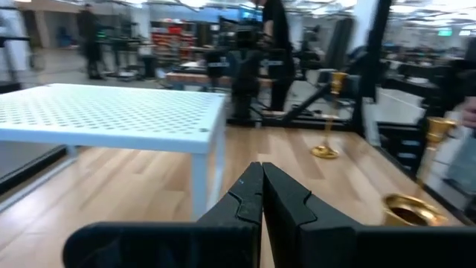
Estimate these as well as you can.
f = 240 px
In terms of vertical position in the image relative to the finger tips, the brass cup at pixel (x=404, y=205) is further down.
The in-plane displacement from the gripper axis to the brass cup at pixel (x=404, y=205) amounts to 252 millimeters right and 178 millimeters down.
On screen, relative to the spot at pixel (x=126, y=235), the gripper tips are higher.
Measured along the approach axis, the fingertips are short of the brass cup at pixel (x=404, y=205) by 225 millimeters.
